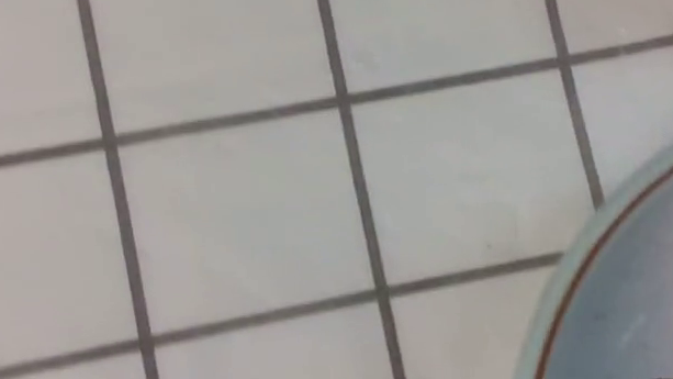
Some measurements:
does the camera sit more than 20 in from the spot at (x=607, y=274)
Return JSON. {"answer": false}
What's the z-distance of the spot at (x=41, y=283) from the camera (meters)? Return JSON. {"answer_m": 0.191}
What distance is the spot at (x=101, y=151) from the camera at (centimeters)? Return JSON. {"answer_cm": 19.5}
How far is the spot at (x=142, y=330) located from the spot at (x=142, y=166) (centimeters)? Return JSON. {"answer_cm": 3.2}
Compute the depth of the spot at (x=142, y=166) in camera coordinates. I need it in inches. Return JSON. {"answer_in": 7.7}
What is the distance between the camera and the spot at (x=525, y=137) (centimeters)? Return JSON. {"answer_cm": 20.1}
